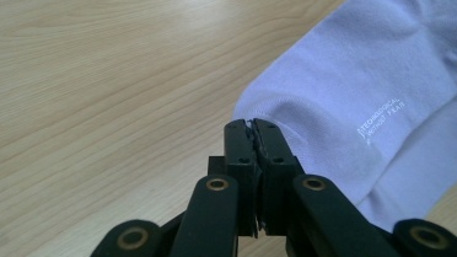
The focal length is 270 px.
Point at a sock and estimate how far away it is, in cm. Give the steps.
Location: (370, 73)
Opposite edges: (323, 20), (431, 115)
Apparent size = √((431 - 323)² + (115 - 20)²) = 144 px
Actual size ≈ 8.3 cm
Distance from the camera = focal length · actual size / apparent size = 270 · 8.3 / 144 = 15.6 cm
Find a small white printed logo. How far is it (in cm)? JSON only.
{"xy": [393, 105], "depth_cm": 14.6}
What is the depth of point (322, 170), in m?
0.117
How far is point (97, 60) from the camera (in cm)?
21.9
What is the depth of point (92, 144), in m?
0.185
